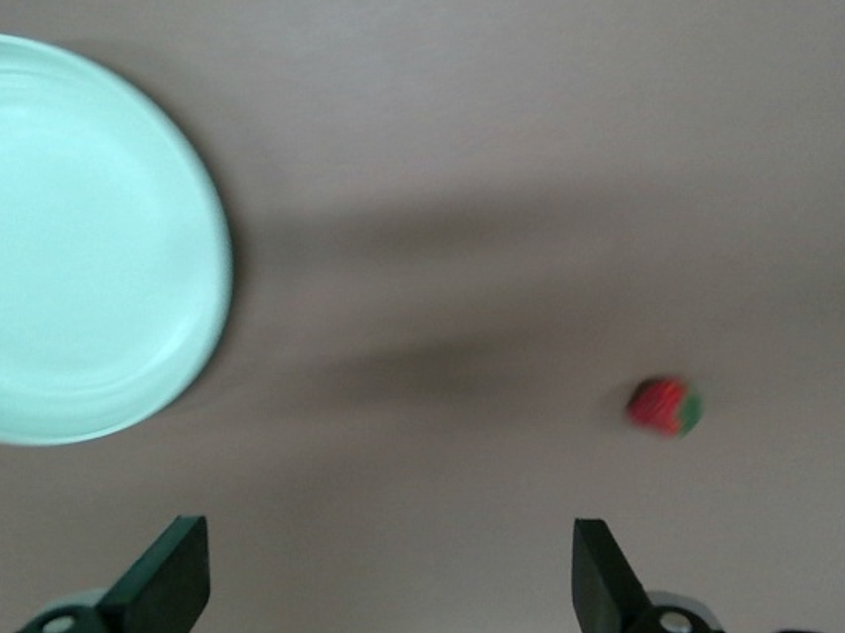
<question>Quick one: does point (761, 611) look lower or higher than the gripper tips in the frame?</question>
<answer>Lower</answer>
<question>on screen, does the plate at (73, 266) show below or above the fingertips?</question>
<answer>Above</answer>
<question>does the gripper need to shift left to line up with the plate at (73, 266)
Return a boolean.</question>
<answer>True</answer>
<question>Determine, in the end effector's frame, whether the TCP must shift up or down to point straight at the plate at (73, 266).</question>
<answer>Up</answer>
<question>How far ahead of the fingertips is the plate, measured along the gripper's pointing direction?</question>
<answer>~0.156 m</answer>
